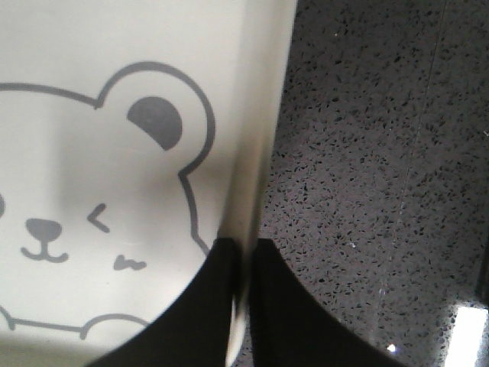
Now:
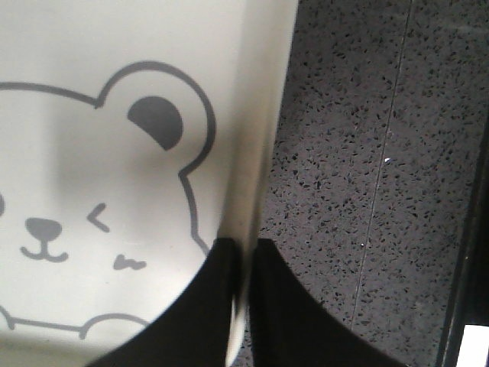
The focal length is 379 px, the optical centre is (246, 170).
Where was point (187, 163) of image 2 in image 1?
moved
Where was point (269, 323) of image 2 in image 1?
on the gripper
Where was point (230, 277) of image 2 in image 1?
on the gripper
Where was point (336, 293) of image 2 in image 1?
[413, 52]
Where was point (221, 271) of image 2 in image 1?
on the gripper
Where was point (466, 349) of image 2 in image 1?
out of view
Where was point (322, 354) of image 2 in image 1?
on the gripper
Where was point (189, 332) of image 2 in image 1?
on the gripper
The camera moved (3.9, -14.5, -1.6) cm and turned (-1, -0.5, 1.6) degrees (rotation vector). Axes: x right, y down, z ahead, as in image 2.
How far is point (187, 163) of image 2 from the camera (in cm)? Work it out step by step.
Same point in image 1: it moved, so can't triangulate
Depth ≈ 12.7 cm
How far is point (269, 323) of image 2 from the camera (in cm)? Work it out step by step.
Same point in image 1: it moves with the camera, so can't triangulate
Depth ≈ 7.3 cm
